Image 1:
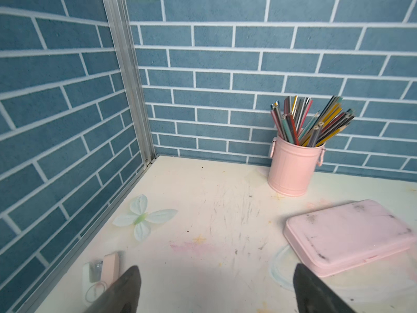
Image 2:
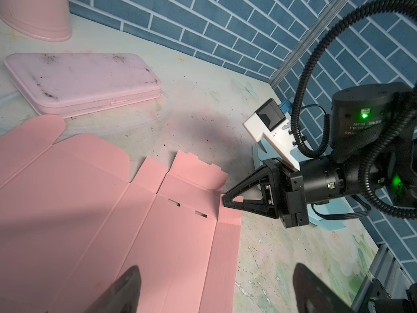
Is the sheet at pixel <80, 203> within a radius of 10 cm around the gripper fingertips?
No.

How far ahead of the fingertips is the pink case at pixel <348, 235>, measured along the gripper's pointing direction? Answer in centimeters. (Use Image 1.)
~14.5 cm.

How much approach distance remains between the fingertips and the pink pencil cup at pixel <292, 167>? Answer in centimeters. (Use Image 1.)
~26.4 cm.

